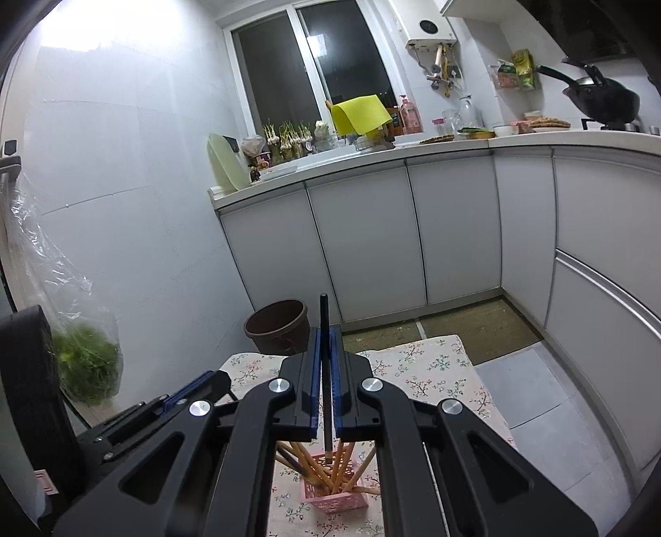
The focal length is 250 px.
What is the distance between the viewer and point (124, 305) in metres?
0.482

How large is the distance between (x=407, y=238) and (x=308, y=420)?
101.0 centimetres

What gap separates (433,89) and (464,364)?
154.3 centimetres

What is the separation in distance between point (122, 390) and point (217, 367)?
0.417 metres

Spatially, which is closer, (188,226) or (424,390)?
(424,390)

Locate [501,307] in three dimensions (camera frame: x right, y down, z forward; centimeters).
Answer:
(84.8, 16.6, 101.4)

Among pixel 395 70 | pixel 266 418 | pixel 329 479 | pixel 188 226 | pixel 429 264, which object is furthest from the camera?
pixel 395 70

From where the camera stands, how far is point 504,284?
100.6cm

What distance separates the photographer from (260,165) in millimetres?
1433

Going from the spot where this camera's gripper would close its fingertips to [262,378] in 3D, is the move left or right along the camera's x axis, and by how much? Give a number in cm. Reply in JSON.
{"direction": "left", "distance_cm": 15.5}

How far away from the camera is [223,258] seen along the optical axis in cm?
101.5

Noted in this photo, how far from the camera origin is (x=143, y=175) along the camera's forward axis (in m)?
0.590

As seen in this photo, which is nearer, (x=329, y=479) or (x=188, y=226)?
(x=329, y=479)

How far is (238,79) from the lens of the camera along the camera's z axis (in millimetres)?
1325

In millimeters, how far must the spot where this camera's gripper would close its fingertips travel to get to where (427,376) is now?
437

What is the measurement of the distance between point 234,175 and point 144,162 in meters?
0.529

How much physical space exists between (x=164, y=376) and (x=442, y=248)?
3.636 ft

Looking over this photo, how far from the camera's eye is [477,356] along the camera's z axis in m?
0.828

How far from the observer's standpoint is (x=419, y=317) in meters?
1.161

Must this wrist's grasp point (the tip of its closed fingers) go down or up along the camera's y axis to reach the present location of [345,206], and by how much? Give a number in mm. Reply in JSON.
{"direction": "up", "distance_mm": 300}

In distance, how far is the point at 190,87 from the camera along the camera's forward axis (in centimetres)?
84.1

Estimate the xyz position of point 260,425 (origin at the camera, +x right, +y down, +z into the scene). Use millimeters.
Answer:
(-18, 42, 60)

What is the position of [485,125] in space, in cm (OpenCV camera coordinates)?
(93.8, -87.2, 109.4)

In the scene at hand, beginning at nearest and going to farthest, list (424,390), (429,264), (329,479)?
(329,479) < (424,390) < (429,264)

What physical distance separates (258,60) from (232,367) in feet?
6.265

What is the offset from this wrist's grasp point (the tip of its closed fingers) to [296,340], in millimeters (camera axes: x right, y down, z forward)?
(-108, 203, 764)

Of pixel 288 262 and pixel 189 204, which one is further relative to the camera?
pixel 288 262
